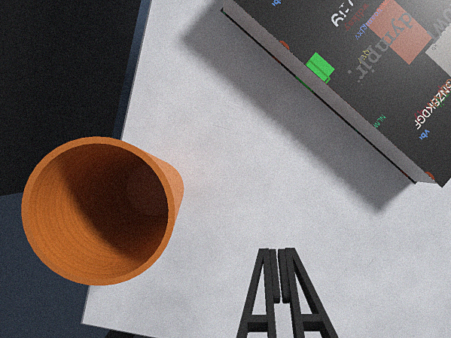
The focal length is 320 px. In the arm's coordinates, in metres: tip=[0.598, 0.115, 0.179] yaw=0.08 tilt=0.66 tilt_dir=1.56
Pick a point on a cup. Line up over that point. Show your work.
Cup: at (100, 210)
Where the gripper would land, going straight down: (246, 199)
Offset right in the picture ≈ -0.098 m
Offset up in the picture ≈ 0.004 m
Picture right, in the arm's axes = (cos(yaw), sin(yaw)) = (cos(0.08), sin(0.08)) = (0.997, 0.080)
Picture up, in the arm's axes = (-sin(yaw), cos(yaw)) = (-0.080, 0.997)
Move = offset right × picture right + offset up × picture up = -0.098 × (0.997, 0.080) + 0.004 × (-0.080, 0.997) = (-0.098, -0.004) m
Goal = tip + move = (0.598, 0.115) + (-0.098, -0.004) = (0.500, 0.111) m
Distance to move = √((-0.098)² + (-0.004)²) = 0.098 m
Lined up already (within 0.02 m)? 0.098 ≥ 0.02, so no
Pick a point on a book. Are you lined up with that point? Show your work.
Book: at (383, 69)
Where the gripper would land, going straight down: (246, 199)
Offset right in the picture ≈ 0.099 m
Offset up in the picture ≈ 0.094 m
Picture right, in the arm's axes = (cos(yaw), sin(yaw)) = (cos(0.08), sin(0.08)) = (0.997, 0.080)
Picture up, in the arm's axes = (-sin(yaw), cos(yaw)) = (-0.080, 0.997)
Move = offset right × picture right + offset up × picture up = 0.099 × (0.997, 0.080) + 0.094 × (-0.080, 0.997) = (0.091, 0.102) m
Goal = tip + move = (0.598, 0.115) + (0.091, 0.102) = (0.689, 0.217) m
Distance to move = √(0.091² + 0.102²) = 0.137 m
Lined up (within 0.02 m)? 0.137 ≥ 0.02, so no
